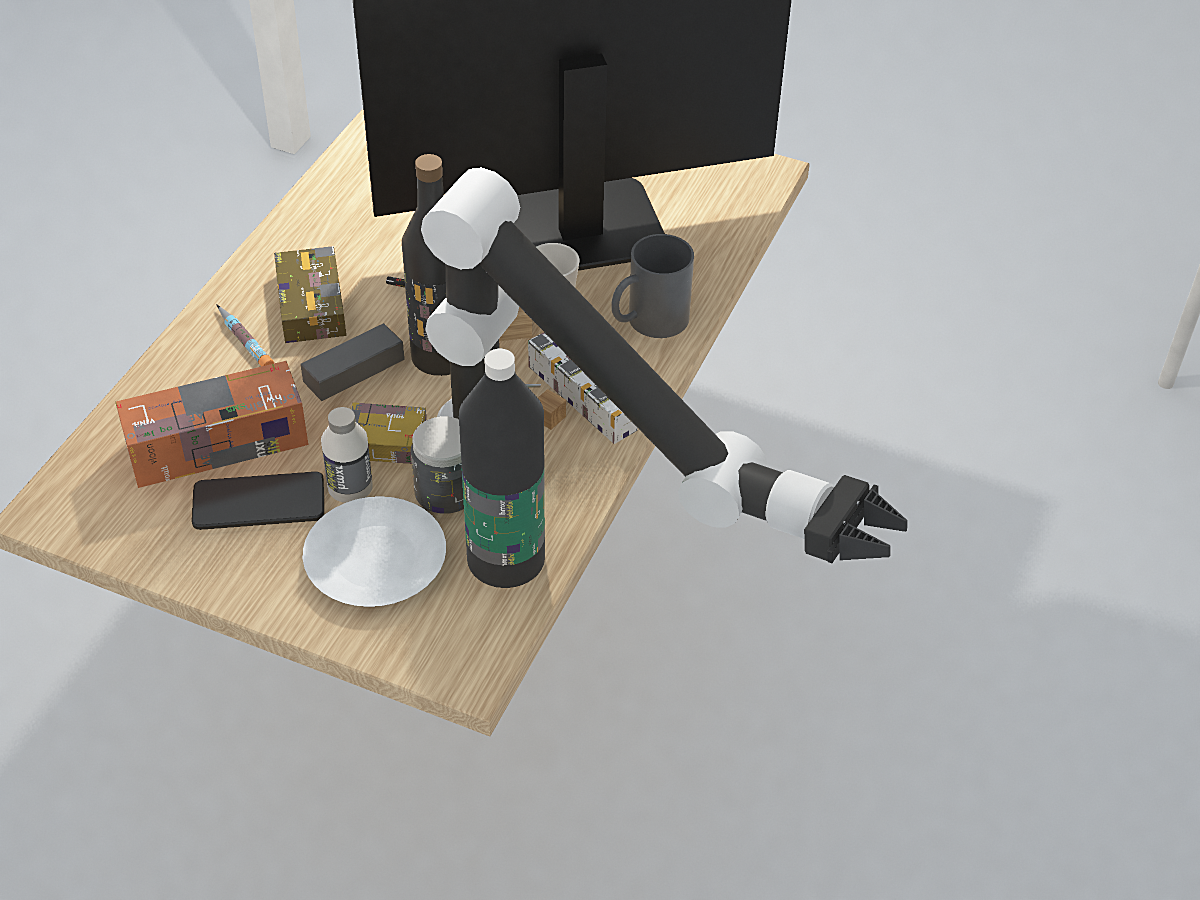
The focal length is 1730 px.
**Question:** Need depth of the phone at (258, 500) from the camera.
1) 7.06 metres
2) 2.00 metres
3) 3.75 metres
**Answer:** 2

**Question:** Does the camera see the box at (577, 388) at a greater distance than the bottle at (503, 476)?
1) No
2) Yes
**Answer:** 2

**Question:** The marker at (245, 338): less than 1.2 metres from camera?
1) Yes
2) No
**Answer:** 2

